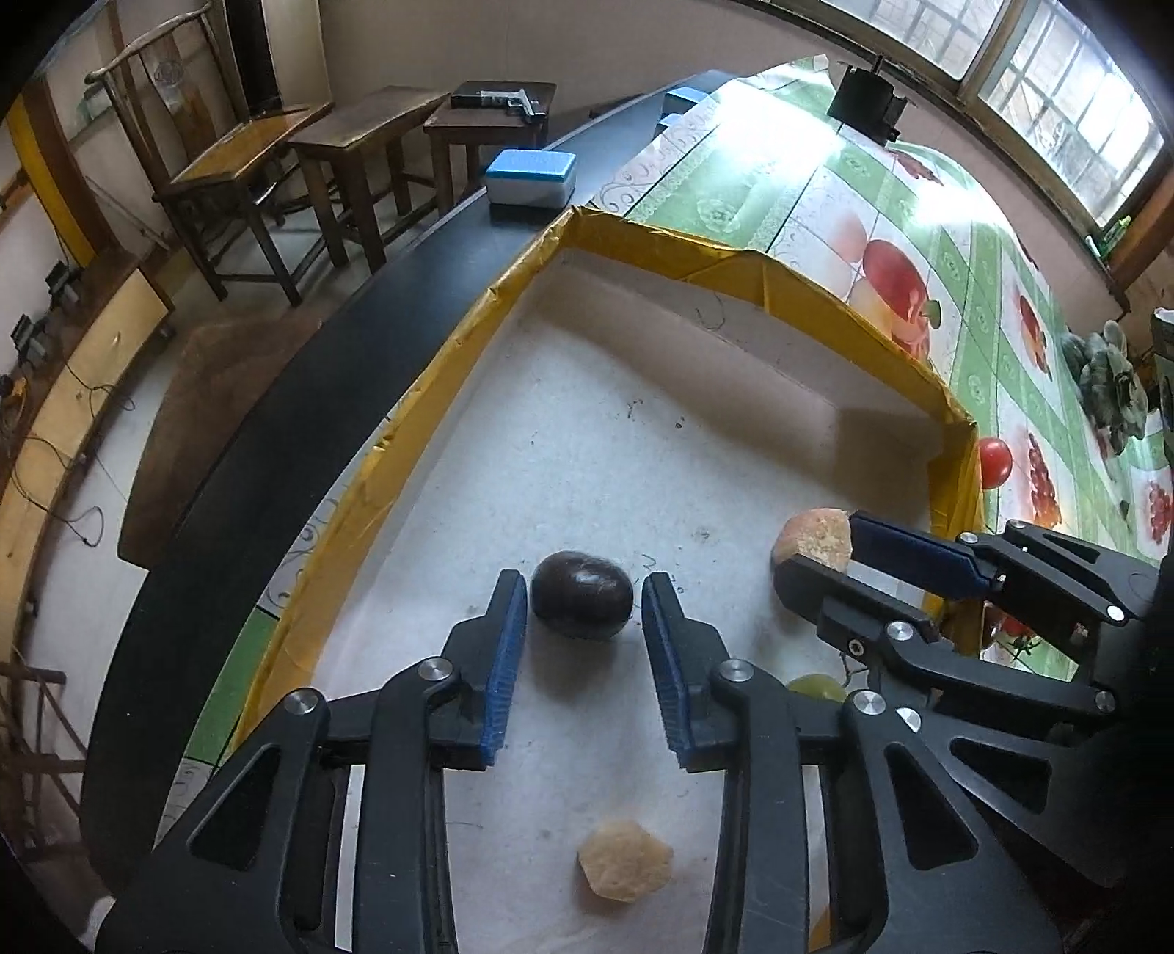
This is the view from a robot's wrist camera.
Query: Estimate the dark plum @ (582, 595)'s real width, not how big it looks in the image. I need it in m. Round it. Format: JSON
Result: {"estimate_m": 0.03}
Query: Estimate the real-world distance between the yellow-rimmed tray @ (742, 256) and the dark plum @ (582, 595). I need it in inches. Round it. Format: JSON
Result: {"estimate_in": 5}
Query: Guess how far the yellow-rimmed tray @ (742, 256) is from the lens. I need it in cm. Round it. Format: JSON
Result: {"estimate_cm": 13}
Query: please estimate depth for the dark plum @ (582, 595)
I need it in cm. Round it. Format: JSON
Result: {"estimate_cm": 11}
